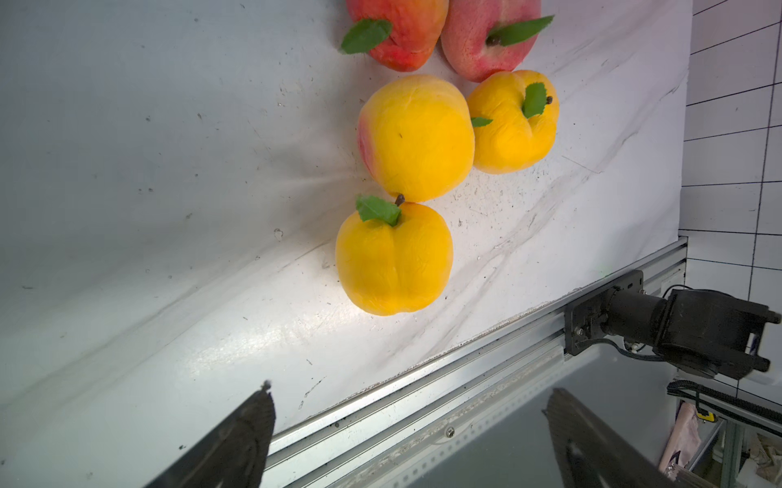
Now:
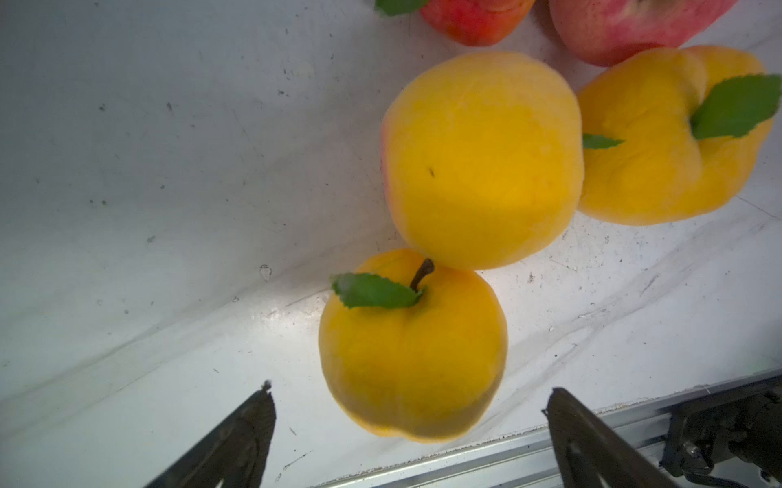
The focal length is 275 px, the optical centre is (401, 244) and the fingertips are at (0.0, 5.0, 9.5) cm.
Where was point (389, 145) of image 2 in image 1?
[371, 127]
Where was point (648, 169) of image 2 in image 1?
[506, 135]
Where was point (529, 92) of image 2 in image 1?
[442, 93]
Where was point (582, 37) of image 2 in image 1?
[463, 66]
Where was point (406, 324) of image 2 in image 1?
[394, 231]
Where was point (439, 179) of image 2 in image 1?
[404, 139]
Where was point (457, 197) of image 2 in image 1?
[414, 149]
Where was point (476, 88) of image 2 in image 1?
[415, 92]
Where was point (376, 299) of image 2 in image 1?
[379, 214]
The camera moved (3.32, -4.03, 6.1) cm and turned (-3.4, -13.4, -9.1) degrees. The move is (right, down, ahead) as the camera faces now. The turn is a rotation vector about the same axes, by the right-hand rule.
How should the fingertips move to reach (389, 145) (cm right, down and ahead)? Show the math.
In image 1: (371, 127)
Lens distortion: small
With the camera's turn undone = (371, 127) rotated by (3.4, 13.4, 9.1) degrees = (456, 108)
Parallax in x = 456 - 389 = 67 px
Pixels from centre = 456 - 401 = 55 px
Depth = (focal length * move right - pixels from centre * move ahead) / parallax = (275 * 3.32 - 55 * 6.1) / 67 = (913 - 335.5) / 67 = 577.5 / 67 = 8.6 cm
Right of the camera: about -0.4 cm
Down from the camera: about -2.9 cm
From the fingertips = (right, down, depth) - fingertips = (-0.4, -2.9, 8.6) - (0.0, 5.0, 9.5) = (-0.4, -7.9, -0.9) cm
Between the fingers? no
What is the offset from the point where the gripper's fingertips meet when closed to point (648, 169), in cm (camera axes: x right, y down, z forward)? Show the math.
In image 1: (506, 135)
Lens distortion: small, but non-square pixels can throw off triangulation
Depth by eye: about 10.8 cm
Right of the camera = (x - centre x) * depth / focal length = (648 - 401) * 10.8 / 275 = 9.7 cm
Down from the camera = (y - centre y) * depth / focal length = (169 - 244) * 10.8 / 275 = -2.9 cm
From the fingertips = (right, down, depth) - fingertips = (9.7, -2.9, 10.8) - (0.0, 5.0, 9.5) = (9.7, -7.9, 1.3) cm
Between the fingers? no
